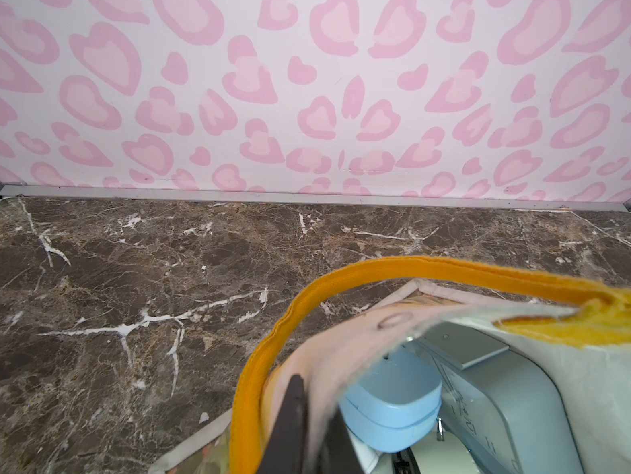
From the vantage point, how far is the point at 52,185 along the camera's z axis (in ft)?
1.50

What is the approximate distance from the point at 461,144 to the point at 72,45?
532mm

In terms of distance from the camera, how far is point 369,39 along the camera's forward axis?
12.45 inches

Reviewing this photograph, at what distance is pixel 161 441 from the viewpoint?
0.909ft

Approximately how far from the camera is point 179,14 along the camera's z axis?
0.29m

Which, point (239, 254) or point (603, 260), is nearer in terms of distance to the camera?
point (239, 254)

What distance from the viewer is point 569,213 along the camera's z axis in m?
0.51

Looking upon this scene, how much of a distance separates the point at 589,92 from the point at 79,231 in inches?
29.70

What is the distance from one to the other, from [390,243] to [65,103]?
0.50 metres

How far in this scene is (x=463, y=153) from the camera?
450 mm

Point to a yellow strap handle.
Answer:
[391, 266]

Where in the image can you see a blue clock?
(391, 404)

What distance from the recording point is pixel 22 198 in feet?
1.38

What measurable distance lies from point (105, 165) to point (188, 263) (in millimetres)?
223

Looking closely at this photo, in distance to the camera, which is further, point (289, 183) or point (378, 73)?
point (289, 183)

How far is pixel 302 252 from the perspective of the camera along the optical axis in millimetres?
412

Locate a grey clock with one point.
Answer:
[517,404]

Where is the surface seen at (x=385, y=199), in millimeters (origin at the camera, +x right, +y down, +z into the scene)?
(124, -63, 488)

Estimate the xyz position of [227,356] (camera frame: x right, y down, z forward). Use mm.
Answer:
(-108, 136, 326)

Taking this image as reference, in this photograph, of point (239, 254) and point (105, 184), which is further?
point (105, 184)
